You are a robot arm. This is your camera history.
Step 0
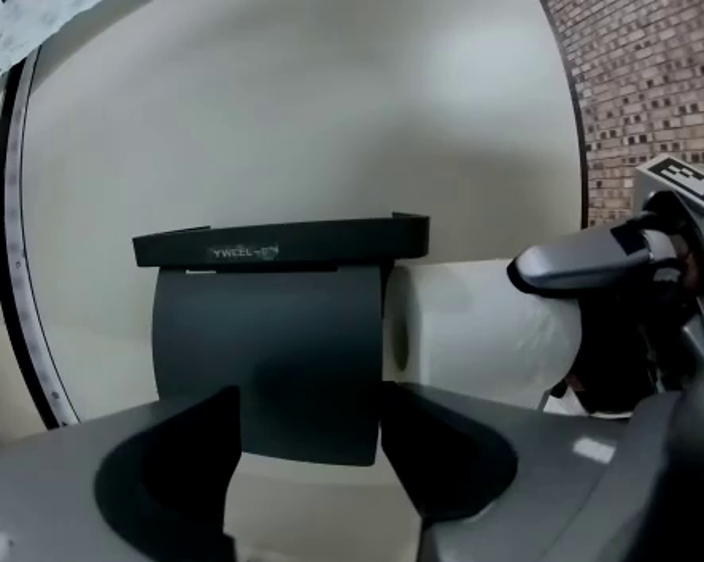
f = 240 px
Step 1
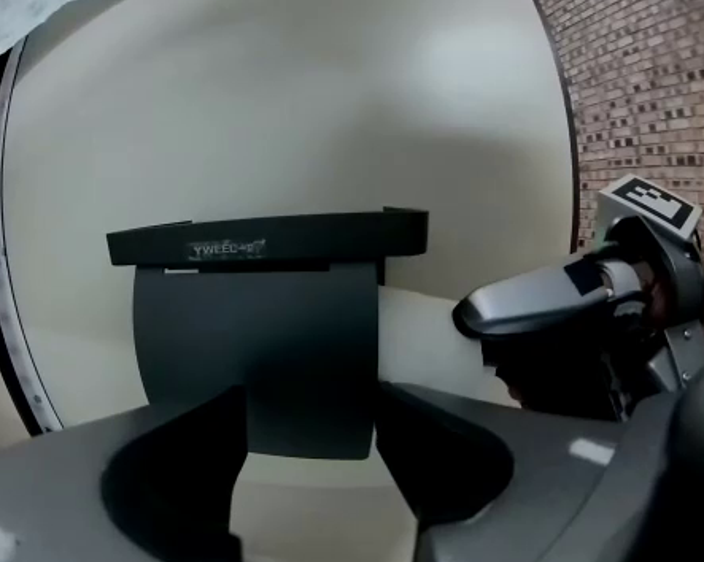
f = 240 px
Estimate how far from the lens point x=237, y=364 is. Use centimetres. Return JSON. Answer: {"value_cm": 11}
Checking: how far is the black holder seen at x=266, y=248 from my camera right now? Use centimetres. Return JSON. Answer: {"value_cm": 10}
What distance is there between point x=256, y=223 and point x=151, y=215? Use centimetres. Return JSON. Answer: {"value_cm": 19}
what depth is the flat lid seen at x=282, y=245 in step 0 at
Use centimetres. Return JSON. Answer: {"value_cm": 11}
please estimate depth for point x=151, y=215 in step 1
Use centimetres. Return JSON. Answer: {"value_cm": 18}
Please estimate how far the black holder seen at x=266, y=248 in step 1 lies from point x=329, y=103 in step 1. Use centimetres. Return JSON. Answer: {"value_cm": 16}
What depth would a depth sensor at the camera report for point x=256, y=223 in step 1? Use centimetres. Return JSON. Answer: {"value_cm": 9}
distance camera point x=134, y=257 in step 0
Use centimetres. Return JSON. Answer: {"value_cm": 21}
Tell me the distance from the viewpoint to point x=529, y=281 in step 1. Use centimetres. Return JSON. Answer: {"value_cm": 10}
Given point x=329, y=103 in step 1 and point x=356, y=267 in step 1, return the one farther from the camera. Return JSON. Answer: {"value": "point x=329, y=103 in step 1"}
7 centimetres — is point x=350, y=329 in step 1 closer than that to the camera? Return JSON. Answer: {"value": false}
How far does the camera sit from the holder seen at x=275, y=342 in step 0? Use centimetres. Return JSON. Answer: {"value_cm": 10}
